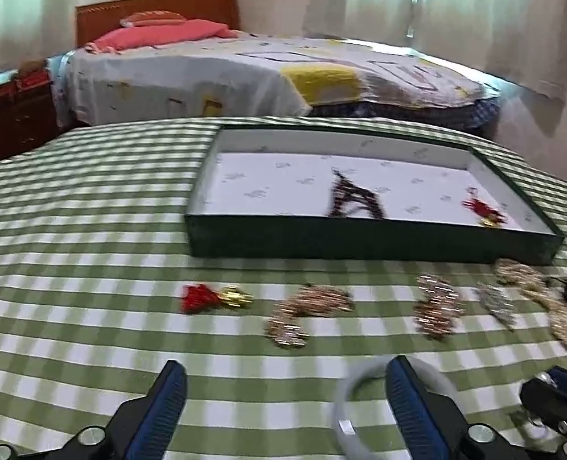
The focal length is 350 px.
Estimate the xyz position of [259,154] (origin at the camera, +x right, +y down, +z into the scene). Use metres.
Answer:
(-0.028, -0.090, 0.407)

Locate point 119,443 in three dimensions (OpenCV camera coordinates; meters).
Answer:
(-0.041, 0.050, 0.066)

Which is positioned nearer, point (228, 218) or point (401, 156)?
point (228, 218)

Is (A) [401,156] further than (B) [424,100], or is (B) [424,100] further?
(B) [424,100]

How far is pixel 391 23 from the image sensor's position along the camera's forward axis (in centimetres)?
167.4

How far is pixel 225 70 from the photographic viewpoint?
28.96 inches

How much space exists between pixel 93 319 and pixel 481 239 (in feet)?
0.928

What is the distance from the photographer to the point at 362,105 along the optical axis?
2.621ft

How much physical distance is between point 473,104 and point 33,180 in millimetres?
1607

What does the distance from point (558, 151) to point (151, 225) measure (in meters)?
1.899

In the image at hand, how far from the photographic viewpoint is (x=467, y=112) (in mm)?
1321

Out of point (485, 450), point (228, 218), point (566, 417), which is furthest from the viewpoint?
point (228, 218)

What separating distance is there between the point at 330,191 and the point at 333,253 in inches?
4.17

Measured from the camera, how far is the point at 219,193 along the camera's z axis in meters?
0.323

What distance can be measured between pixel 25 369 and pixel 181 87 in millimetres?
869

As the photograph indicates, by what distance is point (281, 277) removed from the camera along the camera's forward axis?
0.231 m

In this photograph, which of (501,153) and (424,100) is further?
(424,100)

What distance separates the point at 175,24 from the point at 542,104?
2195 millimetres

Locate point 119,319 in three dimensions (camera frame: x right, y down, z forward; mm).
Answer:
(-101, 52, 192)

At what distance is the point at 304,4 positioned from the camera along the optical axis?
213.8 cm

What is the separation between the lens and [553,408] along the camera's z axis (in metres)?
0.117

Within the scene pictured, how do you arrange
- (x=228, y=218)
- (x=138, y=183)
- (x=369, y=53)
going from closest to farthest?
(x=228, y=218) < (x=138, y=183) < (x=369, y=53)

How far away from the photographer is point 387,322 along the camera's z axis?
20.2 cm
